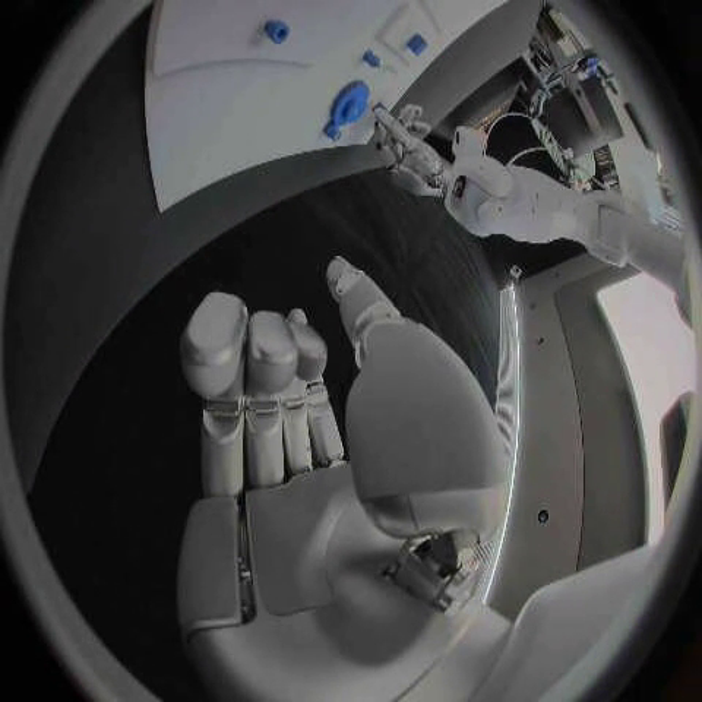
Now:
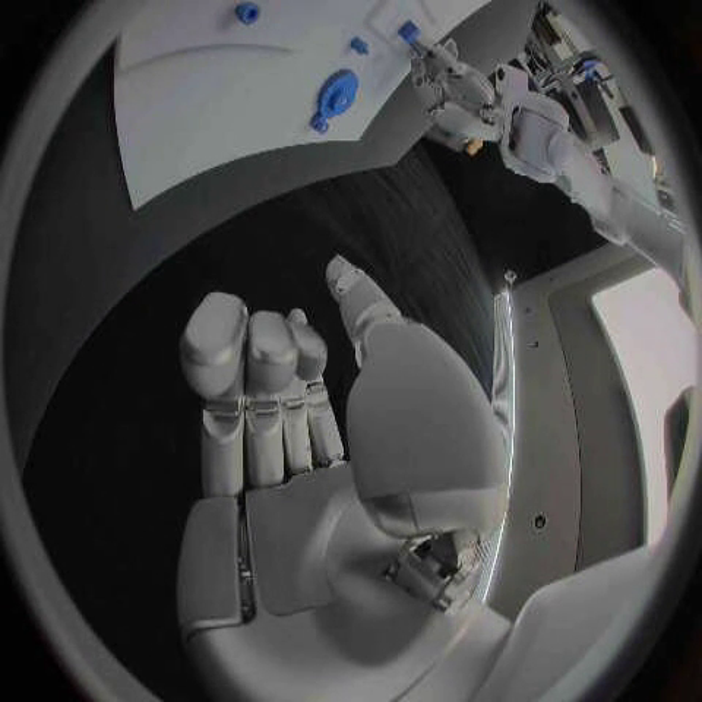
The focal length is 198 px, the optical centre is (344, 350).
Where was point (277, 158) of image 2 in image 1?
[293, 162]
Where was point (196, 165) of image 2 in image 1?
[221, 170]
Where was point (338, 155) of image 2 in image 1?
[348, 157]
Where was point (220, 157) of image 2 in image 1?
[242, 162]
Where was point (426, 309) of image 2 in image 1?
[432, 303]
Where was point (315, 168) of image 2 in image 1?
[326, 171]
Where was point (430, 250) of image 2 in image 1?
[436, 246]
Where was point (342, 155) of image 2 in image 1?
[352, 157]
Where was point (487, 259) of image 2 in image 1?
[493, 255]
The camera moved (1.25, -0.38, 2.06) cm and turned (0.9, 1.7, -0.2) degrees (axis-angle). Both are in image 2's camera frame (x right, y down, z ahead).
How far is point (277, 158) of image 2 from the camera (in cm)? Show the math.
Same point in image 1: (293, 162)
Lens distortion: too large to triangulate
Depth by eye ≈ 22.3 cm
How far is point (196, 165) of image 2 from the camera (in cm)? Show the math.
Same point in image 1: (221, 170)
Lens distortion: too large to triangulate
Depth by eye ≈ 13.1 cm
